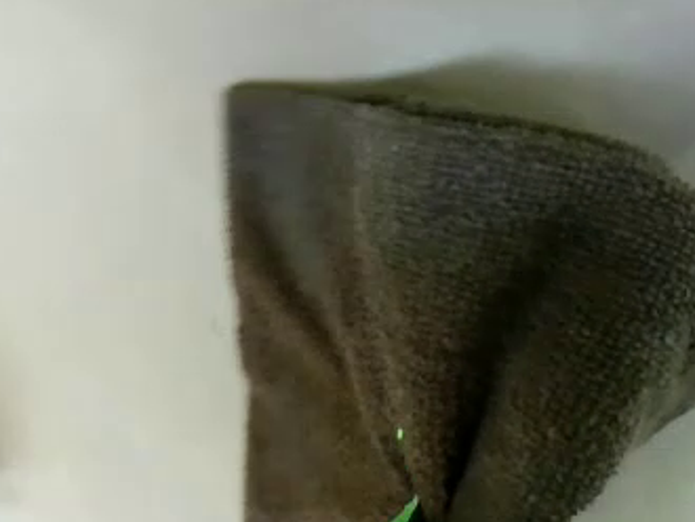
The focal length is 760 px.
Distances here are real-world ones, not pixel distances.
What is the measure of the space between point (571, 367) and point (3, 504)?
251 mm

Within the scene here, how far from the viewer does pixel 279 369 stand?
0.194m

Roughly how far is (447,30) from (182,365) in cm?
12.3

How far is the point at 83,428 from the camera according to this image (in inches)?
9.70

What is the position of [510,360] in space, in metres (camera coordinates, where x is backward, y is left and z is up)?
(-0.116, -0.025, -0.015)

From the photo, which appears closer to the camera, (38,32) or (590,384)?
(590,384)

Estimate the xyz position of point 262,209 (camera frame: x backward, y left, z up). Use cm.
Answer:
(-19.3, 2.2, 1.3)

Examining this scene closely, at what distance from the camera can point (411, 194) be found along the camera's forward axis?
12.2cm

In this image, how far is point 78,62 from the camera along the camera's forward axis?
20.3cm

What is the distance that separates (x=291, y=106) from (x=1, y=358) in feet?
0.470

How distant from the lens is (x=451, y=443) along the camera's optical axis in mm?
123

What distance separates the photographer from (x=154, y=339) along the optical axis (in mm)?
225

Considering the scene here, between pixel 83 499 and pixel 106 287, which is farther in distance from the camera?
pixel 83 499

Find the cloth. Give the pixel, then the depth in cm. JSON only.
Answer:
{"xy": [481, 325], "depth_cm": 11.9}

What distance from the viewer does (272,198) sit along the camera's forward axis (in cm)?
19.0

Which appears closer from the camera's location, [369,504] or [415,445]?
[415,445]

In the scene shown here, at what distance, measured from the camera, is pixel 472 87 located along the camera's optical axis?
6.95 inches
